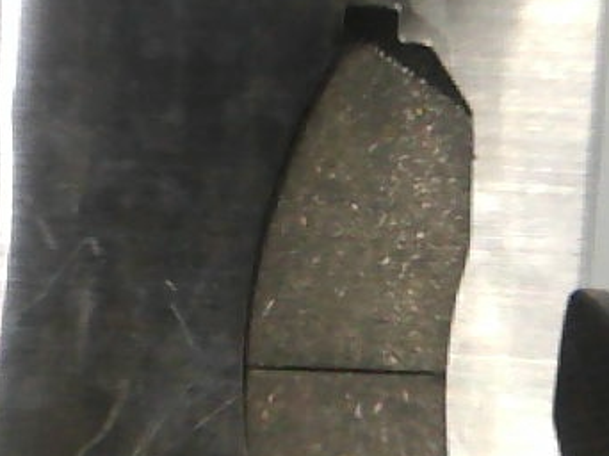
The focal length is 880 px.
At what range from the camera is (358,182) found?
0.145 metres

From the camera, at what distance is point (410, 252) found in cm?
14.8

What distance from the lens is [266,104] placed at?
0.155m

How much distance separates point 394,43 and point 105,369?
7.9 cm

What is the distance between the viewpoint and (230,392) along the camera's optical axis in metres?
0.165

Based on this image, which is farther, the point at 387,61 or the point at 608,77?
the point at 608,77

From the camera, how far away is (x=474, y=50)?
0.153m

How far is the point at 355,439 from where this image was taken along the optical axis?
0.497ft

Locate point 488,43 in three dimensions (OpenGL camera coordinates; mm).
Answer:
(32, 32, -153)

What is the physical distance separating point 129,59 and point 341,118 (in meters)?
0.041

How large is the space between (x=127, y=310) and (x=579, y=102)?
92 mm

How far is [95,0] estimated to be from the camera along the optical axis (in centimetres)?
15.2

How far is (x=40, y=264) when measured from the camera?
160mm

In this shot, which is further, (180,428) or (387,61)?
(180,428)

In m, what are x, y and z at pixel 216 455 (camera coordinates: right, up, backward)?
(-0.016, -0.042, -0.168)

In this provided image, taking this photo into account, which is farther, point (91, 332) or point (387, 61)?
point (91, 332)

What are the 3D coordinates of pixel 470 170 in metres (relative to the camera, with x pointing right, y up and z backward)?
(0.027, 0.010, -0.145)

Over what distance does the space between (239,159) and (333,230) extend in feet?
0.076

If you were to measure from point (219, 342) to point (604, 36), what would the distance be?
0.298 ft

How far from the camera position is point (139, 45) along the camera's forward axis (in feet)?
0.503
